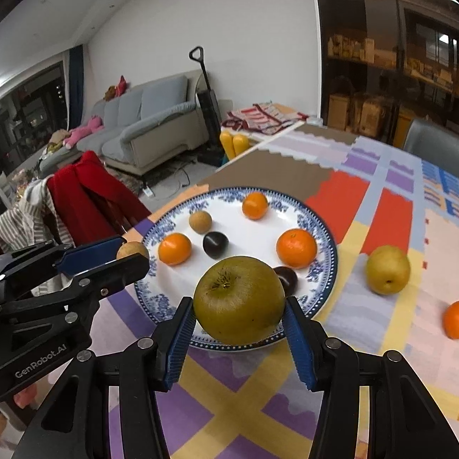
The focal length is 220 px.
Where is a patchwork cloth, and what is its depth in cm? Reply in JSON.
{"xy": [394, 197], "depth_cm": 28.7}
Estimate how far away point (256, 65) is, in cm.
126.9
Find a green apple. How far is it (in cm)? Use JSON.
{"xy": [240, 300], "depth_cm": 10.1}
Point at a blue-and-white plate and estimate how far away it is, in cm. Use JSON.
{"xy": [324, 233], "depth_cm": 23.0}
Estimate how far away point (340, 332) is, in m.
0.167
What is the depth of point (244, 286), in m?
0.104
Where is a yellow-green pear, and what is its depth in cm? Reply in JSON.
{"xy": [388, 270], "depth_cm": 16.0}
